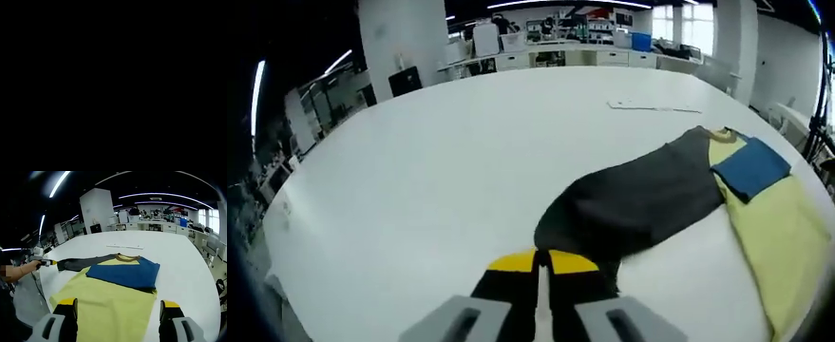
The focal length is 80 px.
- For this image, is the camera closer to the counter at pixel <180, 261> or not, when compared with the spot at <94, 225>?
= Yes.
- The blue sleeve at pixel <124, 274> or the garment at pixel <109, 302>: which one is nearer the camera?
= garment
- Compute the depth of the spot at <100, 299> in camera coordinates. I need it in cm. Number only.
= 21.2
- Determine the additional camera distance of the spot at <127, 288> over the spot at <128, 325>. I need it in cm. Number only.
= 10.6
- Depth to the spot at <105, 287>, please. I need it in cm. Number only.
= 25.7
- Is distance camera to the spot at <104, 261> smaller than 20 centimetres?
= No.
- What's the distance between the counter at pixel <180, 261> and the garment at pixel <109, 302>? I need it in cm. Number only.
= 37.7
